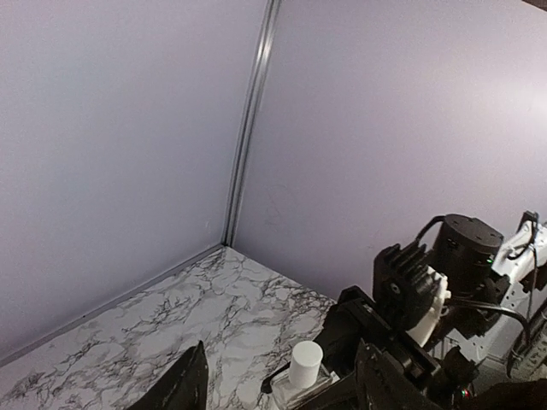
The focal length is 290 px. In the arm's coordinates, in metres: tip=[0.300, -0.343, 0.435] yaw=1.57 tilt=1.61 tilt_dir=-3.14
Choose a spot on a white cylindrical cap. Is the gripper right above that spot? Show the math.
White cylindrical cap: pixel (306, 358)
Spot straight below the gripper: below the picture
Error right in the picture ≈ 0.019 m
Error up in the picture ≈ 0.027 m
Picture right, in the arm's axes = (cos(yaw), sin(yaw)) = (cos(1.57), sin(1.57)) = (0.001, 1.000)
Picture up, in the arm's axes = (-sin(yaw), cos(yaw)) = (-1.000, 0.001)
Move = error right * picture right + error up * picture up = 0.019 * (0.001, 1.000) + 0.027 * (-1.000, 0.001) = (-0.027, 0.019) m
Target = tip + move = (0.300, -0.343) + (-0.027, 0.019) = (0.273, -0.324) m
Length of the move = sqrt((-0.027)^2 + 0.019^2) = 0.033 m
Lined up (within 0.02 m)? 0.033 >= 0.02, so no
